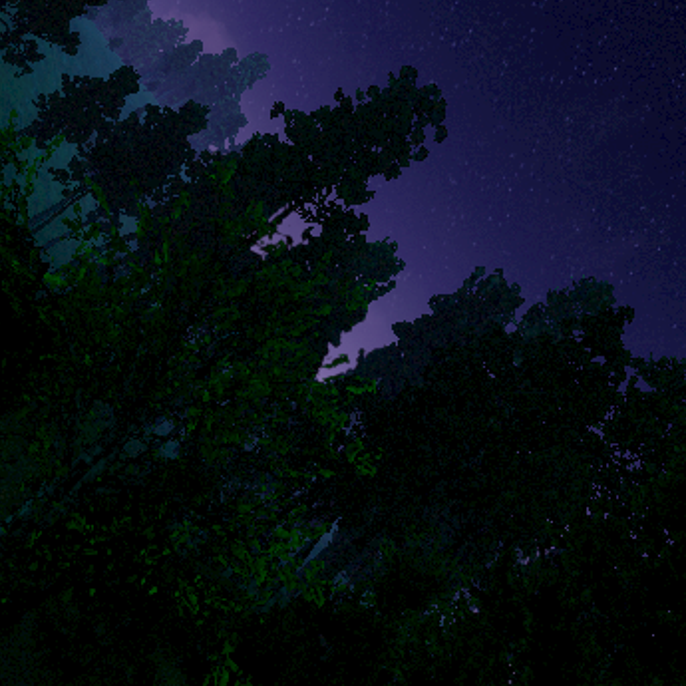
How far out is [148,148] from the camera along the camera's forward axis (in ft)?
248

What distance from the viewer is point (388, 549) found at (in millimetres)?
54716

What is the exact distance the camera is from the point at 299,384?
1407 centimetres

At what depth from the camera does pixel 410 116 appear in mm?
73975

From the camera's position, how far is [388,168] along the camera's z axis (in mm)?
76539

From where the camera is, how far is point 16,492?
118ft

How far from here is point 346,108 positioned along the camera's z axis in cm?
7284
